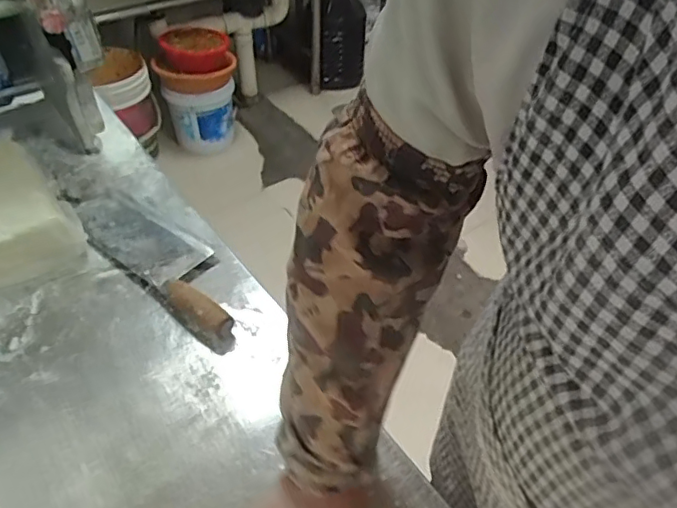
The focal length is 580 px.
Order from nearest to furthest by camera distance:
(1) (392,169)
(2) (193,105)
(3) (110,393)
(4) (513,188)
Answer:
1. (4) (513,188)
2. (1) (392,169)
3. (3) (110,393)
4. (2) (193,105)

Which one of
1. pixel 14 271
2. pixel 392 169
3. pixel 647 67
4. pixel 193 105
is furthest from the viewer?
pixel 193 105

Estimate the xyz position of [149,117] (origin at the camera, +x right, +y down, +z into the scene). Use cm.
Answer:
(-80.2, -58.0, 246.8)

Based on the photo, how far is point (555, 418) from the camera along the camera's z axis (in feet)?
1.000

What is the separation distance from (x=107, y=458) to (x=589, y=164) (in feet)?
1.730

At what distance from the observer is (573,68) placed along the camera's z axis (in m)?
0.220

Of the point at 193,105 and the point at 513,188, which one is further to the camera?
the point at 193,105

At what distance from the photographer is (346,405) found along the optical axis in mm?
453

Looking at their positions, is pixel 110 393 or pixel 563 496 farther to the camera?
pixel 110 393

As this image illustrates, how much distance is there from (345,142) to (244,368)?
35.6cm

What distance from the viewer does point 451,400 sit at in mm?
582

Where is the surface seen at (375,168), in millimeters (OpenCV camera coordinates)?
(23, -53, 358)

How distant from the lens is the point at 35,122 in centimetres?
101.5

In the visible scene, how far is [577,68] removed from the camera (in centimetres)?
21.9

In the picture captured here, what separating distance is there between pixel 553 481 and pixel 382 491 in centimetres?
26.4

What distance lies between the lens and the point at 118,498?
1.770ft

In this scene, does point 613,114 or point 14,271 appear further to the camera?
point 14,271

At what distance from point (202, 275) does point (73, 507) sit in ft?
0.978

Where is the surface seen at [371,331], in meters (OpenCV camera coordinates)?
(0.025, 0.058, 0.432)

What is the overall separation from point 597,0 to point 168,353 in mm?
568

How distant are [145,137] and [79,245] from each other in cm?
178.7

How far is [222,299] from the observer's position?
0.714 metres

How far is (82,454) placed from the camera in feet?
1.866
